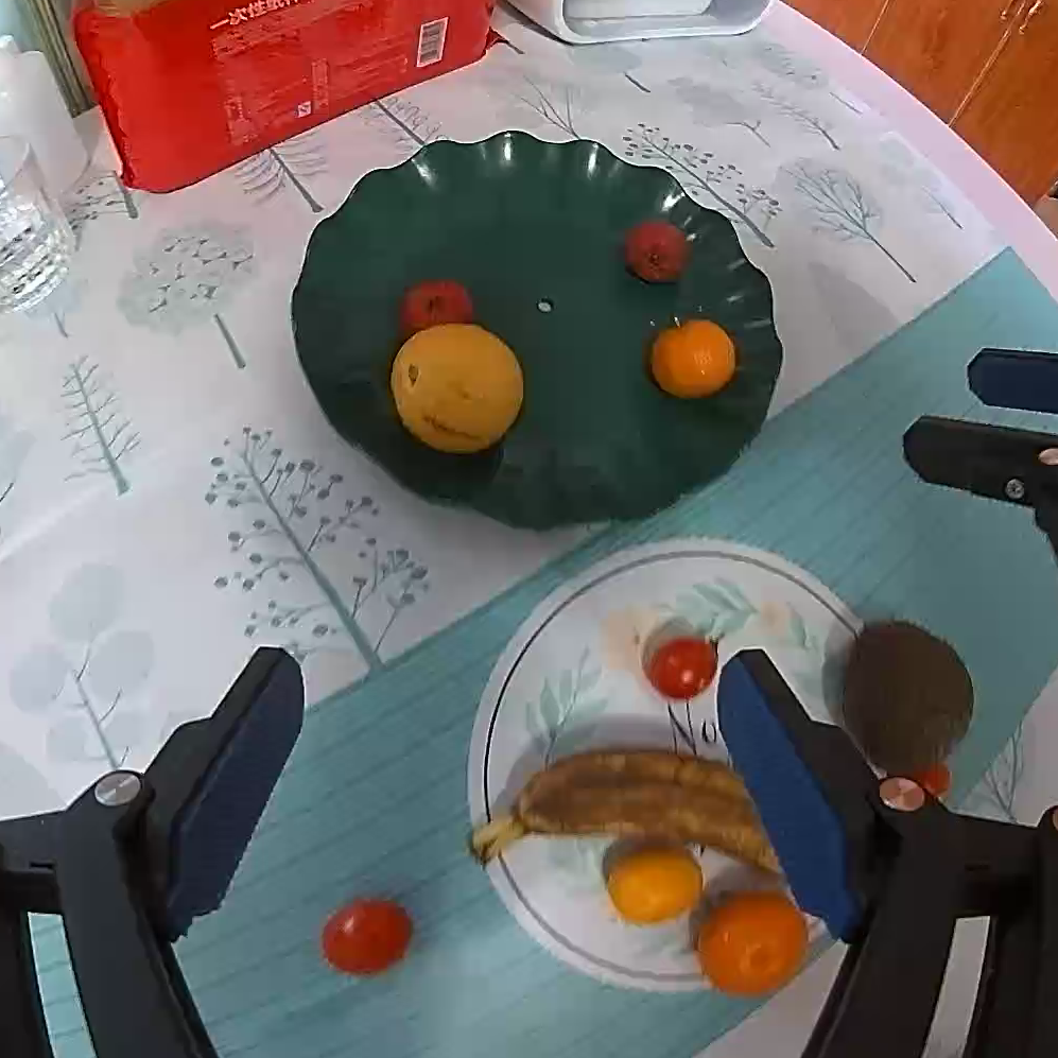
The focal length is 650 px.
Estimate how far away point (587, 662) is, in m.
0.265
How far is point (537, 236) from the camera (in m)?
0.340
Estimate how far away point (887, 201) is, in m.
0.404
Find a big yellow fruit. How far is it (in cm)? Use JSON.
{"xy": [456, 388], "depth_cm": 25.0}
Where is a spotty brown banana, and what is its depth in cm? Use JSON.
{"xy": [635, 805], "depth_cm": 21.4}
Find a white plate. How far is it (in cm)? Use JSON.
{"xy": [507, 790], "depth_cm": 24.3}
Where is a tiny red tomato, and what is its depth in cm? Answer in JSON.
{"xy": [682, 668], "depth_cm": 24.5}
